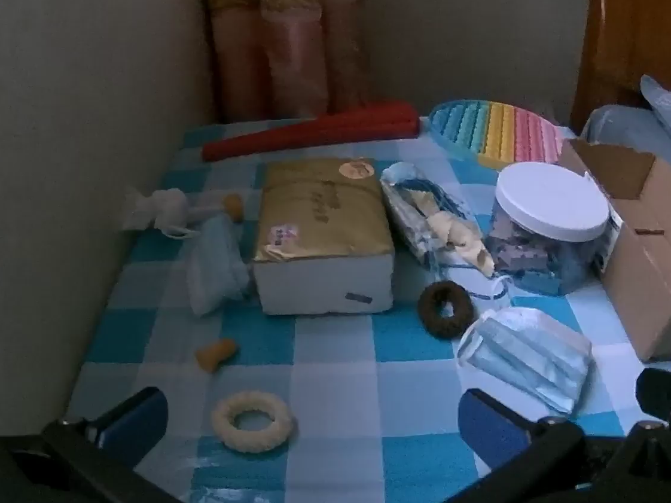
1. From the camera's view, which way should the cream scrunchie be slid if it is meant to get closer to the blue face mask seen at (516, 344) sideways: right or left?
right
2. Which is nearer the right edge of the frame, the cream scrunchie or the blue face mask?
the blue face mask
